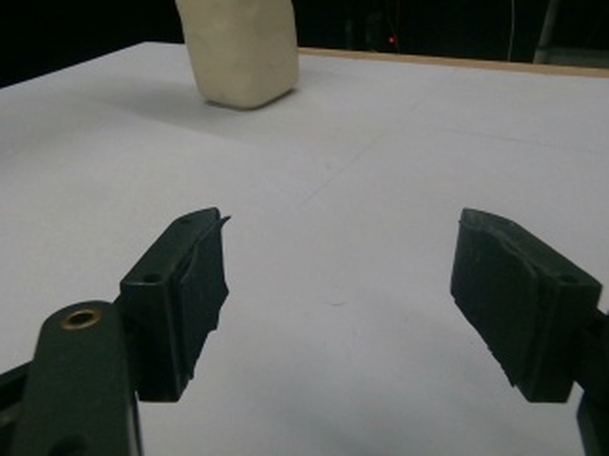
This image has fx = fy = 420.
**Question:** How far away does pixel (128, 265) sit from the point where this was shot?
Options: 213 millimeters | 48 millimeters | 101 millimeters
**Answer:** 213 millimeters

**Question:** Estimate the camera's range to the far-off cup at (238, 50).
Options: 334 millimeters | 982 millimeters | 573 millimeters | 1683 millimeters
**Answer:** 334 millimeters

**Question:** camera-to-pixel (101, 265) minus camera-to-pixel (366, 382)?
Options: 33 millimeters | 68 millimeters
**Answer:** 68 millimeters

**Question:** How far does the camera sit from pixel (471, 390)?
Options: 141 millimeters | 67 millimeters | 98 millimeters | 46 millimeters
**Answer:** 141 millimeters

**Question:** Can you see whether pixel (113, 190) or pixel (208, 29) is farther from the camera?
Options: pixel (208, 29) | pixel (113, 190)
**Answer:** pixel (208, 29)

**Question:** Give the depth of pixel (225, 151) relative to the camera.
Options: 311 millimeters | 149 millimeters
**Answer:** 311 millimeters

